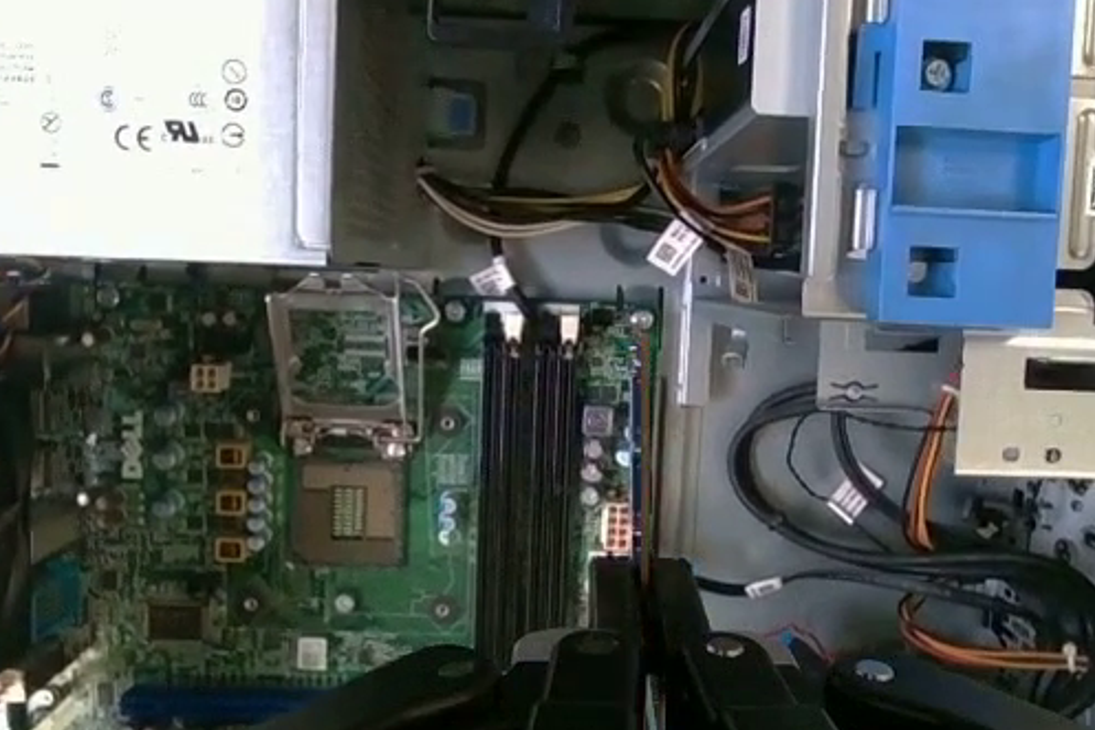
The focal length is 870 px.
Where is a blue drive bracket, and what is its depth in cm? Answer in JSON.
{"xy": [959, 122], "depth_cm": 18.3}
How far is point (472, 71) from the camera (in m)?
0.34
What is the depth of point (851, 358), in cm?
29.9
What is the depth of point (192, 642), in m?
0.34
